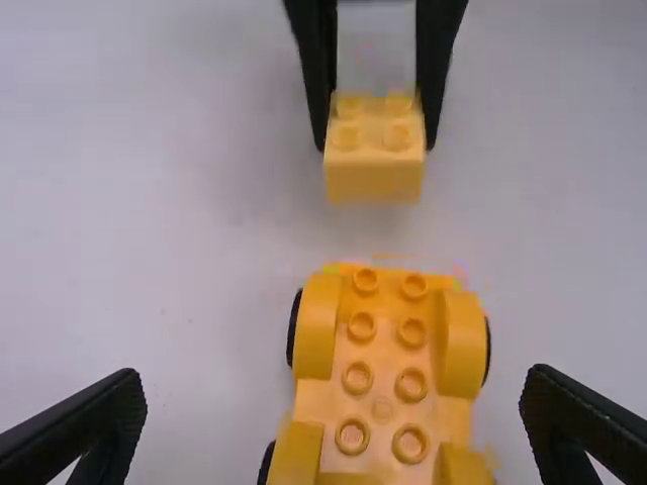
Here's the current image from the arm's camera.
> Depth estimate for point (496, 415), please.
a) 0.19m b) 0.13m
b)
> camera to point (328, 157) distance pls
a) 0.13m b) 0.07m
a)
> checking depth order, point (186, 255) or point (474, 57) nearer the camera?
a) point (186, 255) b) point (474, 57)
a)
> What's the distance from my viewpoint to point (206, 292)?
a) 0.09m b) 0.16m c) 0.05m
b)
